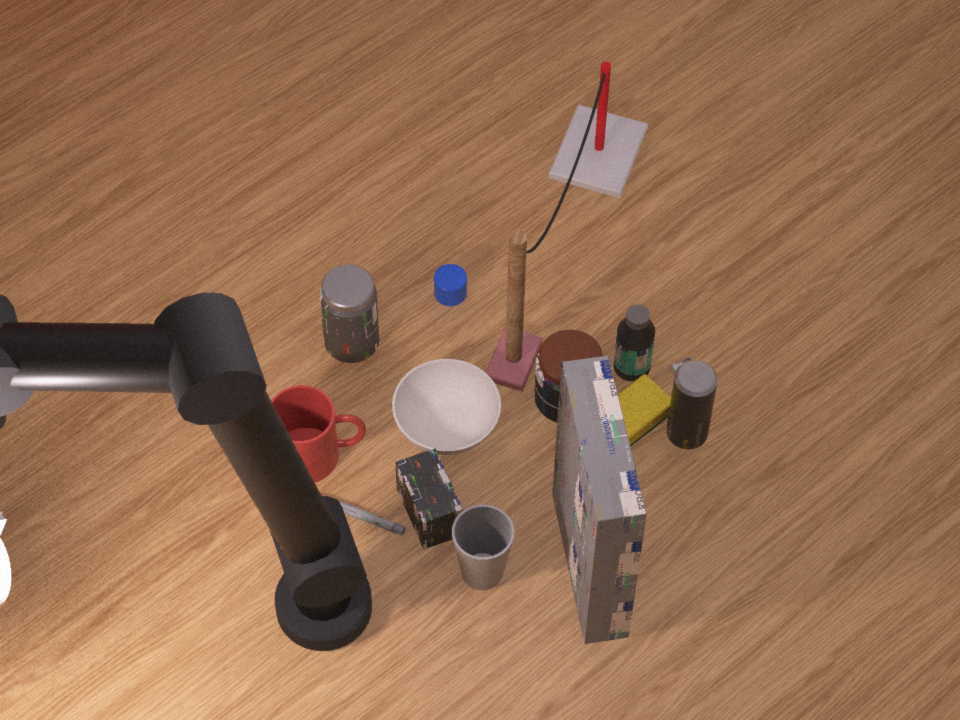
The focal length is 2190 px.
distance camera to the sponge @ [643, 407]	2.76 metres
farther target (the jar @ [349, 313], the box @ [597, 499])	The jar
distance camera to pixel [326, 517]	2.43 metres
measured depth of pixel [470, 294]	2.89 metres
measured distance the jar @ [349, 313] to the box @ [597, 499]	0.51 metres
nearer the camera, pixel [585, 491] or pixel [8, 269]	Pixel [585, 491]
